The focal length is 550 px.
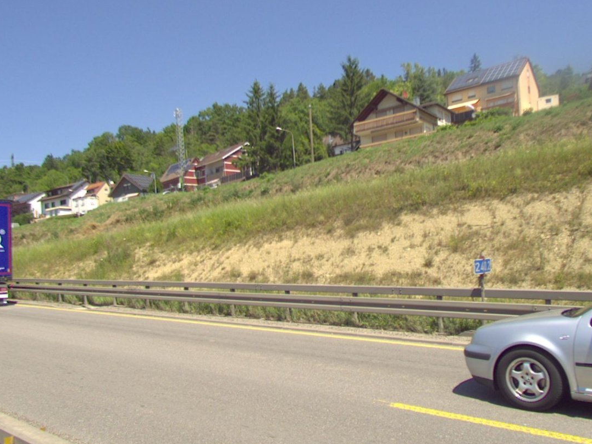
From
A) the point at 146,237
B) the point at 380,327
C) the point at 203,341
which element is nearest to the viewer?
the point at 203,341

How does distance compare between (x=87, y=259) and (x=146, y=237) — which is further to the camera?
(x=87, y=259)

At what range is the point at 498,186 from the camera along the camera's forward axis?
17695mm

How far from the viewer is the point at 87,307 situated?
63.9 feet

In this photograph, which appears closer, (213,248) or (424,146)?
(213,248)

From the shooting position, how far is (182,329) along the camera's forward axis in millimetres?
12146

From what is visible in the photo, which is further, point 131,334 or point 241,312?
point 241,312

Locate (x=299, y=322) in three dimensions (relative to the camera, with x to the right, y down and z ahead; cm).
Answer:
(8, 227, 1264)

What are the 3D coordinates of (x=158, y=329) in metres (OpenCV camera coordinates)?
(-3.19, 2.42, 12.58)

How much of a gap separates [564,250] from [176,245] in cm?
1784

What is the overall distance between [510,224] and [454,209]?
91.7 inches

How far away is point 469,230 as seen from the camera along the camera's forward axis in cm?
1643

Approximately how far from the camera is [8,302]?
63.7 ft

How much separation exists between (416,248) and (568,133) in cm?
2007

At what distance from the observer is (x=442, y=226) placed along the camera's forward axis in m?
17.3

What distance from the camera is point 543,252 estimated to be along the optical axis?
13.9 meters

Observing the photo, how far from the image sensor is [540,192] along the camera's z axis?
16584mm

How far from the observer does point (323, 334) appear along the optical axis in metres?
11.0

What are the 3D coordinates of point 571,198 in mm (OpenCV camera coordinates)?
(7934, -656, 15745)

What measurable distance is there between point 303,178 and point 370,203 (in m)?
28.7

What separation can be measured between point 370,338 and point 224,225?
15723mm

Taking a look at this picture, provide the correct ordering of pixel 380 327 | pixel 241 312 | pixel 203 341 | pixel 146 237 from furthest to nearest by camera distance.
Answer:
pixel 146 237, pixel 241 312, pixel 380 327, pixel 203 341

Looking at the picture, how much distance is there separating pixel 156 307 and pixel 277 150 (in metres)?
56.8
